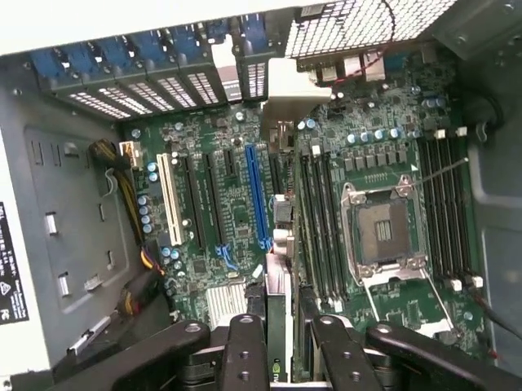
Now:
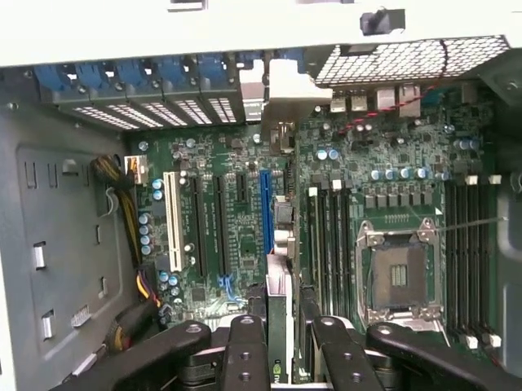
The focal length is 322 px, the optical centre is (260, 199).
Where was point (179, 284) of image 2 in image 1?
[181, 258]
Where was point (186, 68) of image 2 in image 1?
[164, 48]
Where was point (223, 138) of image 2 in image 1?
[209, 119]
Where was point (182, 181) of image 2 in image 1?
[174, 161]
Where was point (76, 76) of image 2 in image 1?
[69, 64]
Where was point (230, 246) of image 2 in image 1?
[224, 218]
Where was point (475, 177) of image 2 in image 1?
[442, 131]
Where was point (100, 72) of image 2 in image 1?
[90, 58]
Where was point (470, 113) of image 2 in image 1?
[433, 74]
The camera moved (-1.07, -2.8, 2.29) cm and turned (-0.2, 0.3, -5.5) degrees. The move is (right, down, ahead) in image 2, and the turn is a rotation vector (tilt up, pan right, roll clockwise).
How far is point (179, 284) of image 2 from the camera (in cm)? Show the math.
Same point in image 1: (181, 258)
Lens distortion: small
Without the rotation = (181, 258) rotated by (0.2, -0.3, 5.5) degrees = (174, 249)
Parallax in y = 249 - 284 = -35 px
Pixels from centre = 249 - 199 = 50 px
Depth = (focal length * move down - pixels from centre * move ahead) / parallax = (322 * (-2.8) - 50 * 2.29) / (-35) = (-901.6 - 114.5) / (-35) = -1016.1 / (-35) = 29.0 cm
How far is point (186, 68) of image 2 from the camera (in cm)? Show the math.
Same point in image 1: (164, 48)
Lens distortion: small
Without the rotation = (164, 48) rotated by (0.2, -0.3, 5.5) degrees = (177, 38)
Parallax in y = 38 - 68 = -30 px
Pixels from centre = 38 - 199 = -161 px
Depth = (focal length * move down - pixels from centre * move ahead) / parallax = (322 * (-2.8) - (-161) * 2.29) / (-30) = (-901.6 - (-368.69)) / (-30) = -532.91 / (-30) = 17.8 cm
